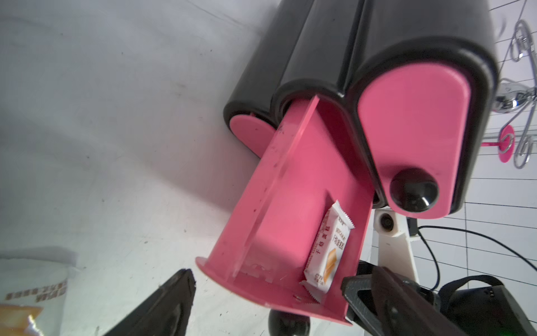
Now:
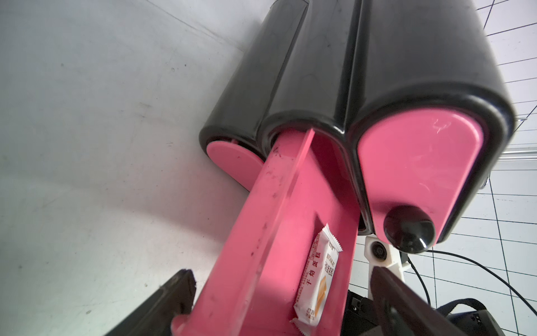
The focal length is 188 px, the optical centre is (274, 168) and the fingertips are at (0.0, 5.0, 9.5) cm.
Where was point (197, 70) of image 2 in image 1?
[220, 54]
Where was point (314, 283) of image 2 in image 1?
[323, 252]
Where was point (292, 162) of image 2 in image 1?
[298, 127]
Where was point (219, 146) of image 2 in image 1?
[240, 119]
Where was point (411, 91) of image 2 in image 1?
[405, 47]
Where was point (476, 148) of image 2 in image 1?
[465, 101]
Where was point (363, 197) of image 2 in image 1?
[371, 163]
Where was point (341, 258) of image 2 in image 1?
[352, 235]
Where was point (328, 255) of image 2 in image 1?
[338, 229]
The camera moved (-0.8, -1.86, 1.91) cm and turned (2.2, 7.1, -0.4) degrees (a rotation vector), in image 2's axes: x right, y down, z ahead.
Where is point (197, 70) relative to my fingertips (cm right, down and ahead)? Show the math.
In image 1: (220, 54)
Lens distortion: small, but non-square pixels can throw off triangulation
Depth by eye ≈ 15.9 cm
Right of the camera ≈ -6.6 cm
Down from the camera ≈ -7.8 cm
From the fingertips = (right, down, depth) − fingertips = (-6.6, -7.8, 15.9) − (0.0, 5.0, 9.5) = (-6.6, -12.8, 6.4) cm
Is that point where the fingertips would close? no
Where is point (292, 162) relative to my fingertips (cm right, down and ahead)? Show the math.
In image 1: (298, 127)
Lens distortion: small, but non-square pixels can throw off triangulation
Depth by eye ≈ 10.0 cm
Right of the camera = (x − centre x) × depth ÷ focal length = (292 − 274) × 10.0 ÷ 188 = 1.0 cm
Down from the camera = (y − centre y) × depth ÷ focal length = (162 − 168) × 10.0 ÷ 188 = -0.3 cm
From the fingertips = (right, down, depth) − fingertips = (1.0, -0.3, 10.0) − (0.0, 5.0, 9.5) = (1.0, -5.3, 0.5) cm
Is that point where the fingertips would close? no
